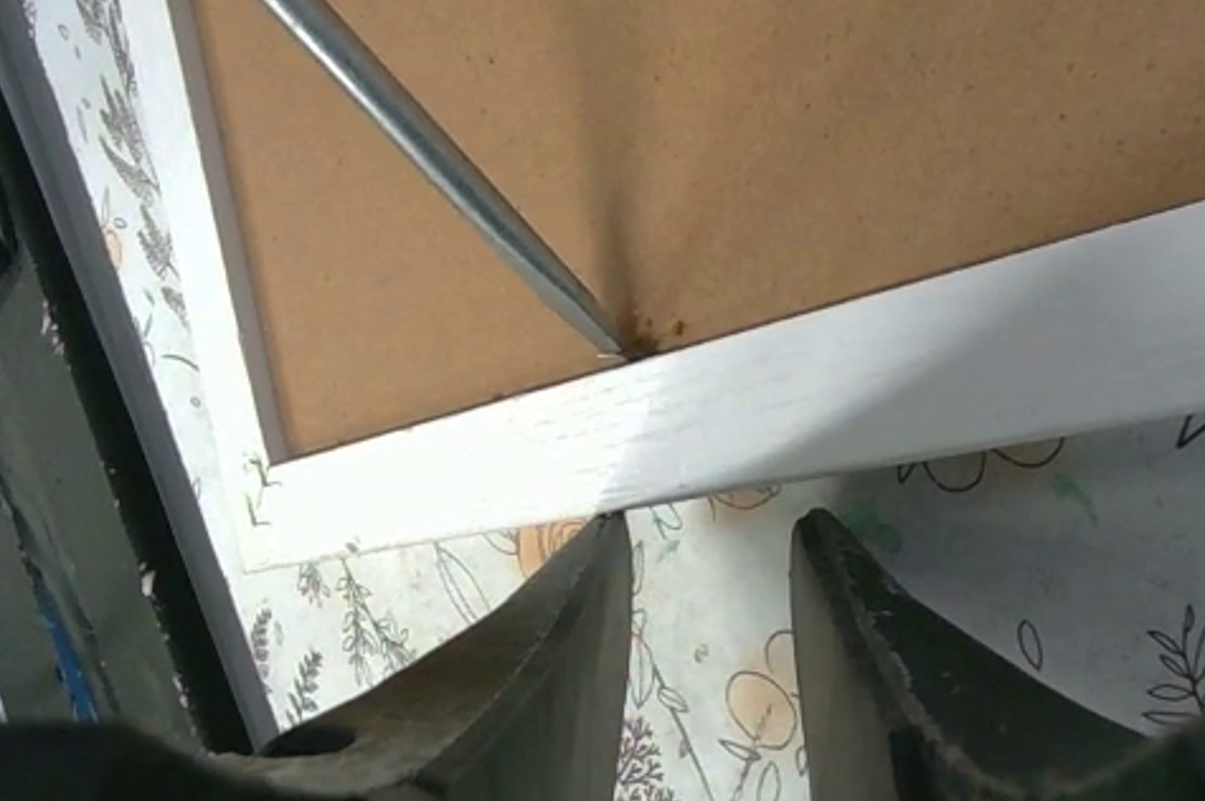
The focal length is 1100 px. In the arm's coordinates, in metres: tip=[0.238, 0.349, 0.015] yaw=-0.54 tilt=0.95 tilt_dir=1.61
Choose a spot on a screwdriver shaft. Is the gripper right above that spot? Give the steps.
Screwdriver shaft: pixel (369, 84)
Going straight down, the gripper lands at: (761, 518)
Offset right in the picture ≈ -0.010 m
Offset up in the picture ≈ 0.056 m
Picture right, in the arm's axes = (cos(yaw), sin(yaw)) = (cos(-0.54), sin(-0.54)) = (0.858, -0.514)
Picture up, in the arm's axes = (-sin(yaw), cos(yaw)) = (0.514, 0.858)
Move = offset right × picture right + offset up × picture up = -0.010 × (0.858, -0.514) + 0.056 × (0.514, 0.858) = (0.020, 0.053) m
New position = tip + move = (0.238, 0.349) + (0.020, 0.053) = (0.258, 0.402) m
Distance to move = √(0.020² + 0.053²) = 0.057 m
Lined up (within 0.02 m)? 0.057 ≥ 0.02, so no
